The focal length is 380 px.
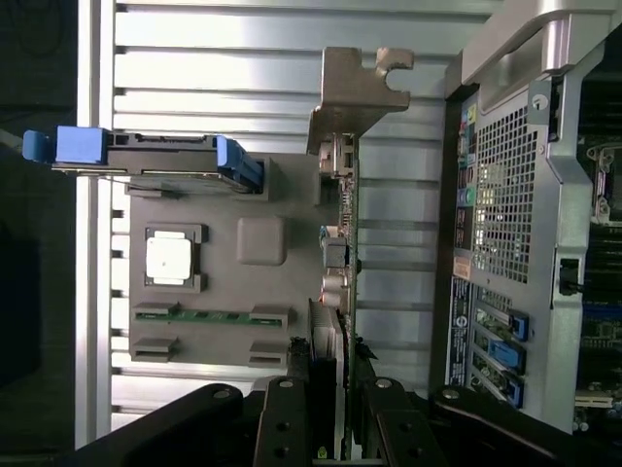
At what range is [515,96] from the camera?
0.251 meters

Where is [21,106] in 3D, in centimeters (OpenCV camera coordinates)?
(-93.3, -42.5, 122.4)

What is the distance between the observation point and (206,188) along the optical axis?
299 millimetres

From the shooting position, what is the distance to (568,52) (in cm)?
20.0

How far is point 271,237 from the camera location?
22.9 cm

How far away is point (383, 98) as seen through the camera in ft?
0.351

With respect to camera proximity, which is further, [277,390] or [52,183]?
[52,183]

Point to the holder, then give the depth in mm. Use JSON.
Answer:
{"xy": [224, 293], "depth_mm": 373}

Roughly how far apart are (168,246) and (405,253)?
22.6cm

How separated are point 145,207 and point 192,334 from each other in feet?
0.432

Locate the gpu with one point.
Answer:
[342, 244]

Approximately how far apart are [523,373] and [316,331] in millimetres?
161

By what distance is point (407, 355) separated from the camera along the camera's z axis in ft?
1.243

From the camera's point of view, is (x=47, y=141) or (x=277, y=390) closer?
(x=277, y=390)

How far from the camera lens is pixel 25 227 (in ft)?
4.142

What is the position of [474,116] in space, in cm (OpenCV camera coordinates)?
(13.7, -10.1, 31.7)

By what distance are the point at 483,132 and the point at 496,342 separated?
16.2 cm

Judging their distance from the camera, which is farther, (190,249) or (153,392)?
(153,392)

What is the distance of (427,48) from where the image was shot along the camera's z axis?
1.186 ft
